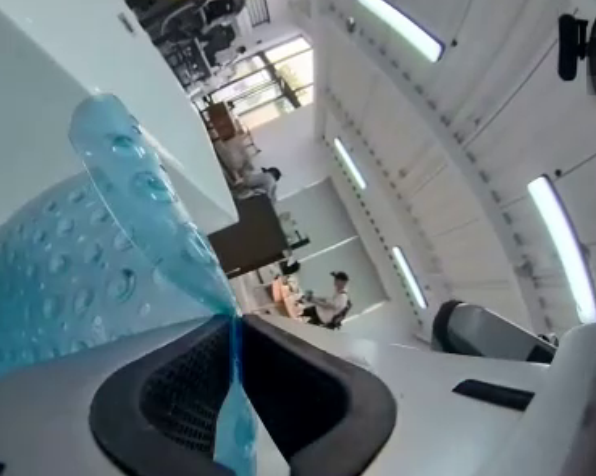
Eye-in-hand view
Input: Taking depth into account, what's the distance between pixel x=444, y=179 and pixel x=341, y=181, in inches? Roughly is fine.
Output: 116 inches.
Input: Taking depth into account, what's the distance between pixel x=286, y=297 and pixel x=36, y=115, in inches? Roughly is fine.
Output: 124 inches.
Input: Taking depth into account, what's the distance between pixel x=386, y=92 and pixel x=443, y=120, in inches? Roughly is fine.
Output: 38 inches.
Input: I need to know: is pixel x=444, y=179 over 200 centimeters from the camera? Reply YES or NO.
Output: YES.
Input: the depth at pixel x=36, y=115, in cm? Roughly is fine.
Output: 18 centimeters.
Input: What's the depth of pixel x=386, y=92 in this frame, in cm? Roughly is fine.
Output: 299 centimeters.
